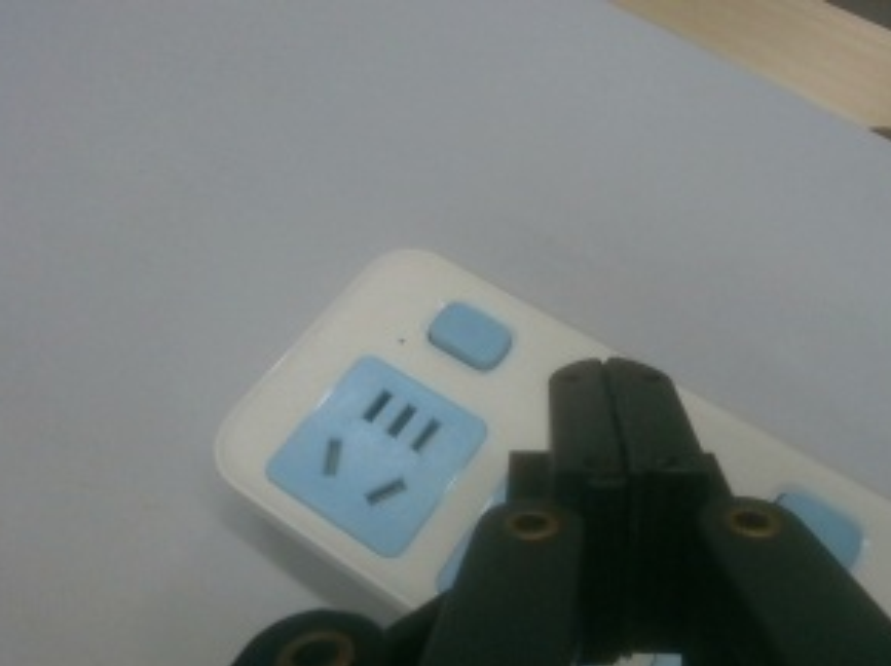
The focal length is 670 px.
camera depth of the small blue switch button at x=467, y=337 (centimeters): 15
